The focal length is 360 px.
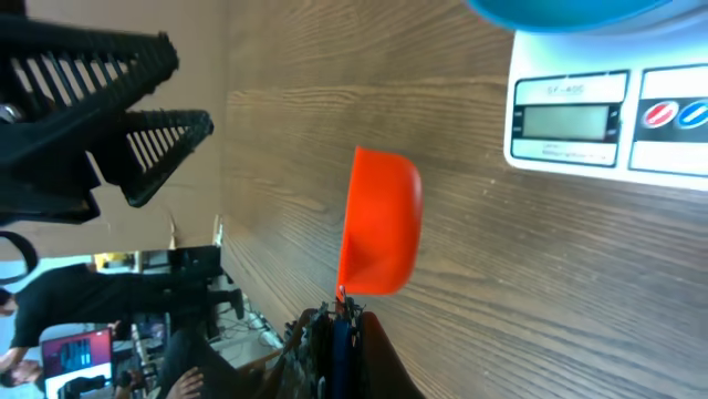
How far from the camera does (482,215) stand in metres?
0.30

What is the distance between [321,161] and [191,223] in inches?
18.13

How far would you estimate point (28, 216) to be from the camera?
165 mm

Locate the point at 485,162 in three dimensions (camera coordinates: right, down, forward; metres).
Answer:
(0.111, -0.029, 0.298)

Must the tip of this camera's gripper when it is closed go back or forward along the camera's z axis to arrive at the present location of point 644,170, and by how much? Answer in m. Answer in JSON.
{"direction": "forward", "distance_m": 0.107}

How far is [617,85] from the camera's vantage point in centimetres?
20.5

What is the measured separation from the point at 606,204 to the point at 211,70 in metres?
0.78

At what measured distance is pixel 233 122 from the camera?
774 mm

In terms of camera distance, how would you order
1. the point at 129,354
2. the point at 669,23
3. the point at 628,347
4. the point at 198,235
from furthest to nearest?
1. the point at 129,354
2. the point at 198,235
3. the point at 628,347
4. the point at 669,23

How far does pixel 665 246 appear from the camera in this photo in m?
0.21

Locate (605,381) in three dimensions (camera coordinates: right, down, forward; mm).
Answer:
(166, 120, 233)

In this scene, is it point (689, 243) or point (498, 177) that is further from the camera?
point (498, 177)

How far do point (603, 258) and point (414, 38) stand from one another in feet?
0.83

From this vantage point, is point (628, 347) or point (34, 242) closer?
point (628, 347)

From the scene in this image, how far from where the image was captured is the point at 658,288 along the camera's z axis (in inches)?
8.25

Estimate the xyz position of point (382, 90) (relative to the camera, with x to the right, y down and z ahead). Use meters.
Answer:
(0.034, -0.118, 0.395)

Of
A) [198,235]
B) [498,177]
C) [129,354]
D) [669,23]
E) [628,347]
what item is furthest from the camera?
[129,354]

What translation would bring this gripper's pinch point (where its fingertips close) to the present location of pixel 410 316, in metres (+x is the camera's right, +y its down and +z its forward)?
(0.062, 0.088, 0.277)

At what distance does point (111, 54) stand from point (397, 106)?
275 millimetres

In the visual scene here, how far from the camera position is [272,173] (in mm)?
624

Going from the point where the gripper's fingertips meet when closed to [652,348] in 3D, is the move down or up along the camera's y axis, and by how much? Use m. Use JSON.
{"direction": "down", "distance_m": 0.055}

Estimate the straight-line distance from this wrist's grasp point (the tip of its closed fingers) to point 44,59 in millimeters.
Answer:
167

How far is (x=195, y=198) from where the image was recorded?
808mm

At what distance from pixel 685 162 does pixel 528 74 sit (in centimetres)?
10.3

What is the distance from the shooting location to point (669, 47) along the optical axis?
0.18 metres

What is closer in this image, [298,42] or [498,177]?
[498,177]

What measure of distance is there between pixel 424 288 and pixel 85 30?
12.59 inches
